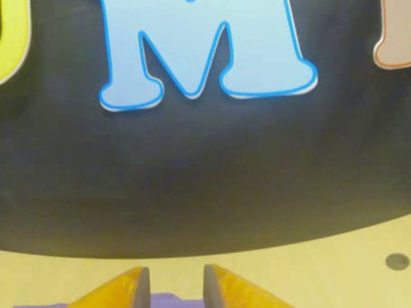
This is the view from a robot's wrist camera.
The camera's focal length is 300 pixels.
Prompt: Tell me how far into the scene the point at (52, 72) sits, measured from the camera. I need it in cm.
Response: Approx. 45.4 cm

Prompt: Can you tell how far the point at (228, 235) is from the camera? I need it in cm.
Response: Approx. 58.7 cm

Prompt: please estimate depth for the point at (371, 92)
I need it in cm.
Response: Approx. 47.2 cm

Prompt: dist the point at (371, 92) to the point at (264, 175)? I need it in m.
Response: Approx. 0.265 m

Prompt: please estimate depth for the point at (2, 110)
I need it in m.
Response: Approx. 0.479 m

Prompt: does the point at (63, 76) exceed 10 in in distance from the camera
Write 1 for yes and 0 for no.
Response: 1

